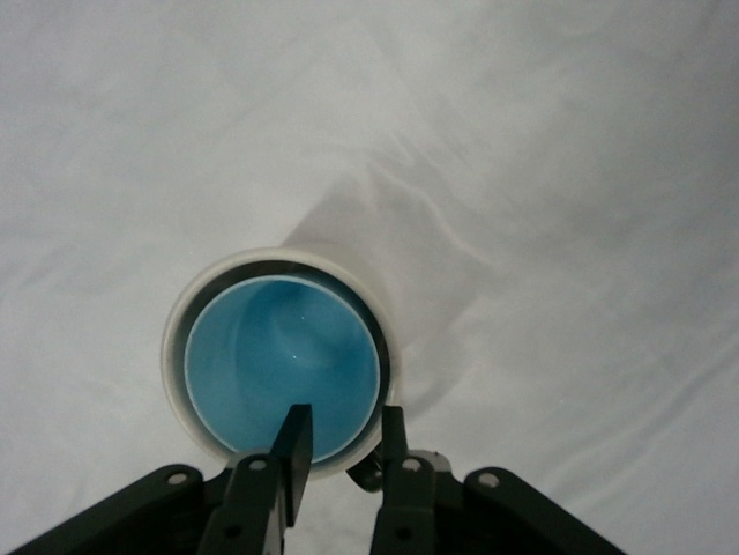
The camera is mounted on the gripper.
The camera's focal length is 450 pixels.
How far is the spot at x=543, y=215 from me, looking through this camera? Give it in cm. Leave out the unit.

23.5

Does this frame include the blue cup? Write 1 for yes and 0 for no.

1

